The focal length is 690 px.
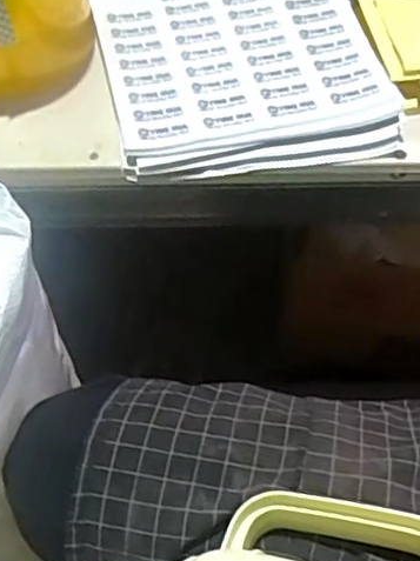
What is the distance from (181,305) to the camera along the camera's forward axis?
3.409ft

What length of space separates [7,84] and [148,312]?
0.544 meters

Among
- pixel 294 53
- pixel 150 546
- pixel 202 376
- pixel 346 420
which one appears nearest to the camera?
pixel 150 546

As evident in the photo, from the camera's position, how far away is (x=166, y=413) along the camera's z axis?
38.7 centimetres

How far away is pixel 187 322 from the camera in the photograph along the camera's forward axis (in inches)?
41.47

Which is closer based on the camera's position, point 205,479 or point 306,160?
point 205,479

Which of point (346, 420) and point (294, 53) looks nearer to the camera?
point (346, 420)

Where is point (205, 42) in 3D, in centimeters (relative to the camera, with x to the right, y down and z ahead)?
(-0.4, -18.7, 57.2)

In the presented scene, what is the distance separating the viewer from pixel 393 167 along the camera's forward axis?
517 millimetres

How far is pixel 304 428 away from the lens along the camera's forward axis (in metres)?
0.383

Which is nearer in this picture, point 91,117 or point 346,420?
point 346,420

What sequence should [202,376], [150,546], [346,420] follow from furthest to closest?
[202,376], [346,420], [150,546]

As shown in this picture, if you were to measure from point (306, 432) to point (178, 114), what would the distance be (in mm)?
262

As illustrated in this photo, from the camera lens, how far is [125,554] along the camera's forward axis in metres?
0.354

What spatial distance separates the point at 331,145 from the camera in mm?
516

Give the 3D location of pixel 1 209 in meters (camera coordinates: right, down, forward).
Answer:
(-0.122, -0.041, 0.412)

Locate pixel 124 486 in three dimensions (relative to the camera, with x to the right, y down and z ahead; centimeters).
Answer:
(-4.6, 11.1, 36.1)

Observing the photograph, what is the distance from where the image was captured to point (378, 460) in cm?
36.5

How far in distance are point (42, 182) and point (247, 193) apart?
0.504 ft

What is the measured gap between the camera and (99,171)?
1.679 ft

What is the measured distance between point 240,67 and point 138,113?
0.298ft

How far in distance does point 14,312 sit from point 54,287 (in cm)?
67.2

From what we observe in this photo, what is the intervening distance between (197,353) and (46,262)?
0.267m
